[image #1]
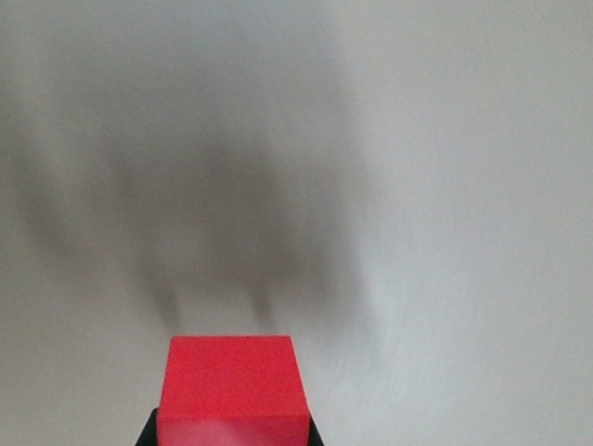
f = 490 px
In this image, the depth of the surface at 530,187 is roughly 199 mm.
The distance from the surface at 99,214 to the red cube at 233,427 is 120 mm.
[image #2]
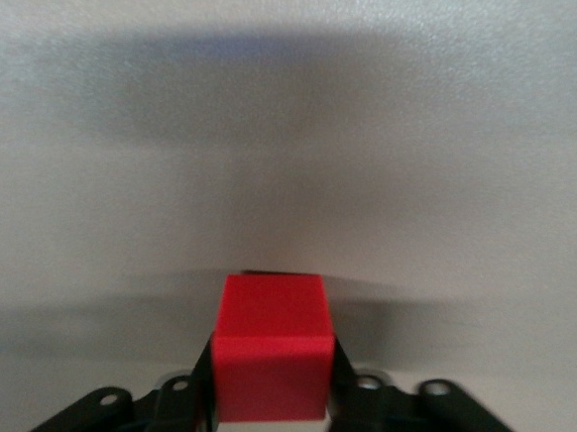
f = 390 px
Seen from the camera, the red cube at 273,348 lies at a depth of 119 mm.
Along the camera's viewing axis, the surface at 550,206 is 124 mm out.
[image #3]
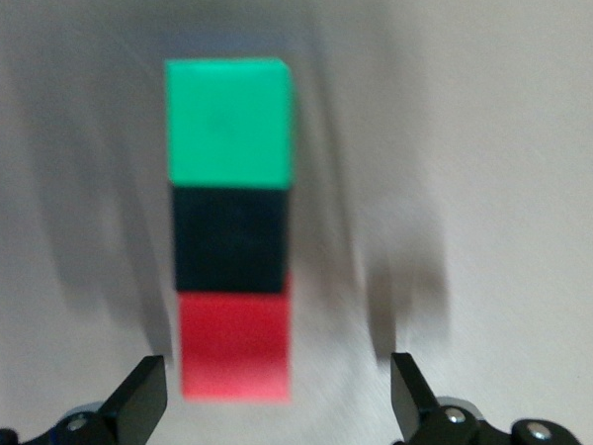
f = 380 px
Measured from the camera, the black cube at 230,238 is 119 mm away.
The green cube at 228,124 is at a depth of 112 mm.
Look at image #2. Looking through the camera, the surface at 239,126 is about 125 mm away.
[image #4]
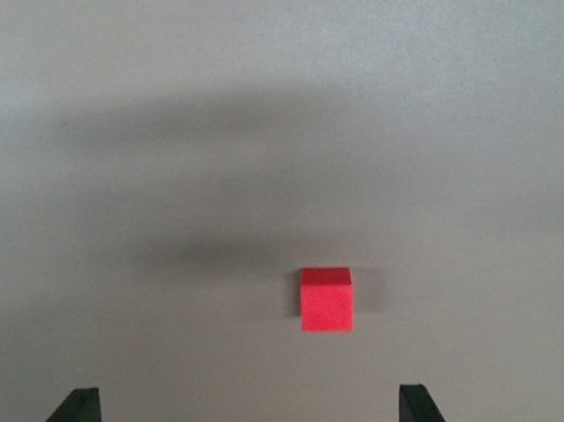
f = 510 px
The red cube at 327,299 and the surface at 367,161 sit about 98 mm from each other.
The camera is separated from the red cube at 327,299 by 343 mm.
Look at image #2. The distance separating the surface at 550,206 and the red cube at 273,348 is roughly 102 mm.
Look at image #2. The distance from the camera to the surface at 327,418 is 175 mm.
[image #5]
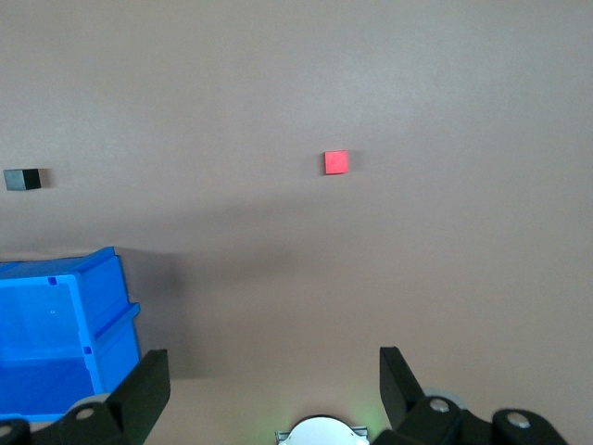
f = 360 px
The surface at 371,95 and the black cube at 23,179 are 612 mm apart.
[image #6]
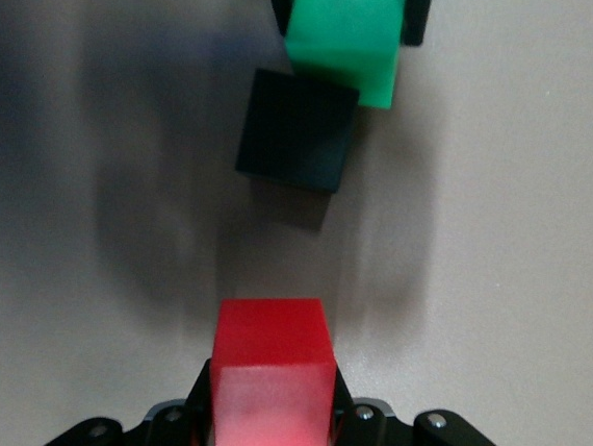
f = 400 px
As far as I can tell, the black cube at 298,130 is 144 mm from the camera.
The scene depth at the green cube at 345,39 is 129 mm.
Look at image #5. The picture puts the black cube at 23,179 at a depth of 618 mm.
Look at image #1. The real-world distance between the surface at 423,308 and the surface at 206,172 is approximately 105 mm.
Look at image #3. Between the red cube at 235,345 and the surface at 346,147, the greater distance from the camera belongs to the surface at 346,147.
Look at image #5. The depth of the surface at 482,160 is 584 mm.
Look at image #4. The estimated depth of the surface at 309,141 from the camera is 347 mm.
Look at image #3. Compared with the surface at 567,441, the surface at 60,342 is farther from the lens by 74 mm.
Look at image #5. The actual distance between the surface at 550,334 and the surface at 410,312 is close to 258 mm.
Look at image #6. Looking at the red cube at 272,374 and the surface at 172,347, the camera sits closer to the red cube at 272,374.
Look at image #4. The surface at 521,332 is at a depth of 375 mm.
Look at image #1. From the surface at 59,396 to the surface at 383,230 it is 157 mm.
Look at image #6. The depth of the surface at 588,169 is 167 mm.
